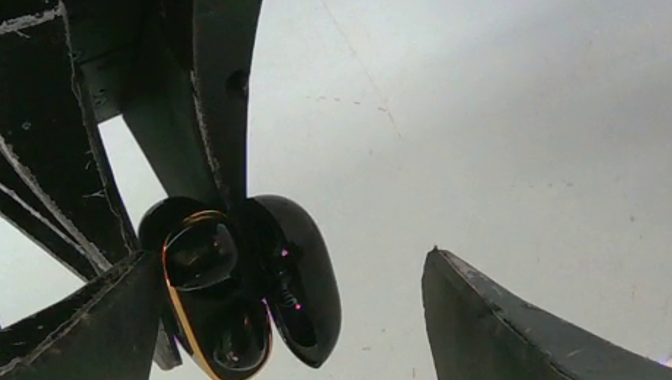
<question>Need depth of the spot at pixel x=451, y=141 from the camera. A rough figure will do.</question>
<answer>49 centimeters</answer>
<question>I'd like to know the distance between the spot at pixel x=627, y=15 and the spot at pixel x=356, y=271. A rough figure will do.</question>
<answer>32 centimeters</answer>
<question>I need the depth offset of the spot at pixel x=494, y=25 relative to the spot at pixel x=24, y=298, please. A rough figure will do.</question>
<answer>10 centimeters</answer>
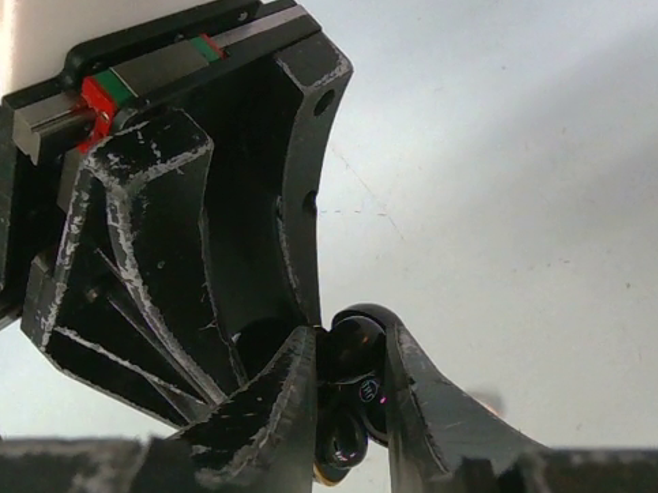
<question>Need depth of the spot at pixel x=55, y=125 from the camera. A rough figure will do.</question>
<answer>11 centimeters</answer>
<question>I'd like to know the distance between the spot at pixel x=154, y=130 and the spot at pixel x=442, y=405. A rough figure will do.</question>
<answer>7 centimeters</answer>
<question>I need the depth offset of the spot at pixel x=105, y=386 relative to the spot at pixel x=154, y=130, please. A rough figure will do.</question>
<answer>6 centimeters</answer>
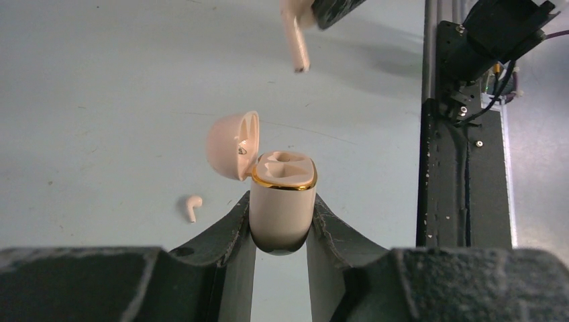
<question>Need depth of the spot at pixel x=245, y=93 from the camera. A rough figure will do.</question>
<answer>42 centimeters</answer>
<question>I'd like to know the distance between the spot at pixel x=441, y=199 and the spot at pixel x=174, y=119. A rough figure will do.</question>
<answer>38 centimeters</answer>
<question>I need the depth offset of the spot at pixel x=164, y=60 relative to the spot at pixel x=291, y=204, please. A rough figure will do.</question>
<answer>33 centimeters</answer>
